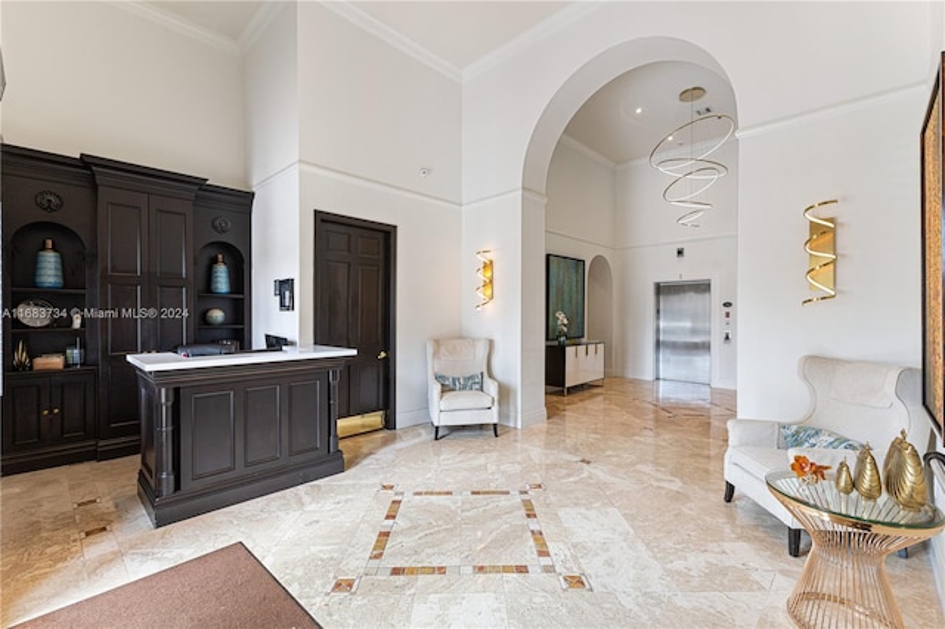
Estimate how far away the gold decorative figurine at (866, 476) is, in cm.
191.8
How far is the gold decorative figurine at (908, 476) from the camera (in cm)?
185.4
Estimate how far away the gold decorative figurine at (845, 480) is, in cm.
199.3
